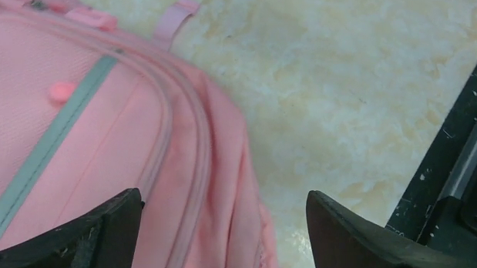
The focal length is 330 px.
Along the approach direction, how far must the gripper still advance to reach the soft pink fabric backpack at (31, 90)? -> 69 millimeters more.
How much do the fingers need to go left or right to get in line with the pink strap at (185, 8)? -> Roughly 43 millimeters left.
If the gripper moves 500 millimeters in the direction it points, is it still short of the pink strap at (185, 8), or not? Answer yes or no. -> No.
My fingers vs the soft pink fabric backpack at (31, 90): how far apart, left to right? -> Around 109 millimeters left.
